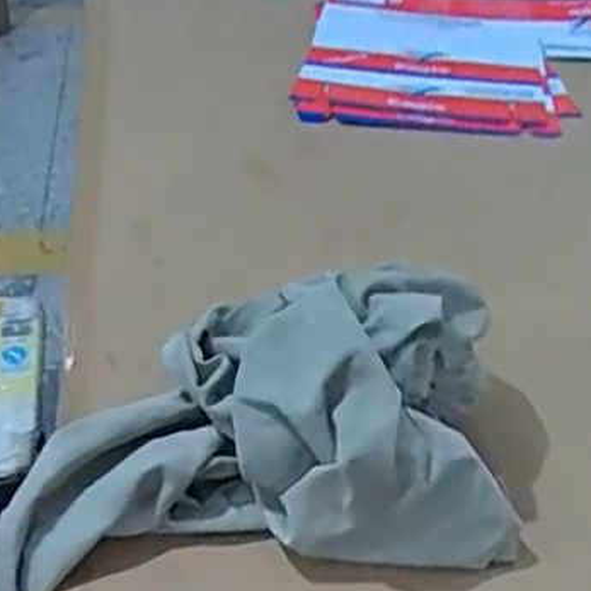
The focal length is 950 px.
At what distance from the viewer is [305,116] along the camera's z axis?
2.839 feet

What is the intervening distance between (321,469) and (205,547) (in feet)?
0.258

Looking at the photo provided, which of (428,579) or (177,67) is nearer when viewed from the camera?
(428,579)

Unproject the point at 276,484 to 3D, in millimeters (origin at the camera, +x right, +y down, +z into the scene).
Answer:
(-9, 93, 465)

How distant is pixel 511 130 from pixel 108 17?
1.905 feet

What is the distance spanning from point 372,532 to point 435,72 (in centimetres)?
61.2

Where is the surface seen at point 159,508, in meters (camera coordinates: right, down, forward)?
(-0.067, 0.105, 0.463)

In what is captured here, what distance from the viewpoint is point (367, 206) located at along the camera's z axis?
95.6 centimetres

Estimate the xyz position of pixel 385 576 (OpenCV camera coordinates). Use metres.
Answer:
(0.044, 0.136, 0.458)

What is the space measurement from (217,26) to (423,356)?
31.58 inches

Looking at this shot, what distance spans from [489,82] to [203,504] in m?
0.595

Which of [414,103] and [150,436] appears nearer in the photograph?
[150,436]

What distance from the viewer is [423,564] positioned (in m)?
0.458

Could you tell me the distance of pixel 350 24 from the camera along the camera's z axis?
104.4 cm

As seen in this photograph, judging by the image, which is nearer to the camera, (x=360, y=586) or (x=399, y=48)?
(x=360, y=586)

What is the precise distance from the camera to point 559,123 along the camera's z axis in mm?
867

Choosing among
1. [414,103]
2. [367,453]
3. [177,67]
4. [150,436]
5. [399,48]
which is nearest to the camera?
[367,453]

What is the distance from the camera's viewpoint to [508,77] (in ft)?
3.069

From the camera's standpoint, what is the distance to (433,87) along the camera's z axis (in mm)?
923

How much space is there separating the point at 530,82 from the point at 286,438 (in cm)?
59.3

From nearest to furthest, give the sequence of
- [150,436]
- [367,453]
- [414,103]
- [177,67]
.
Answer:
[367,453] → [150,436] → [414,103] → [177,67]

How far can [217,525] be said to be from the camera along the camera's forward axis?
47.3cm

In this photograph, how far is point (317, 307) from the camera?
0.456 meters
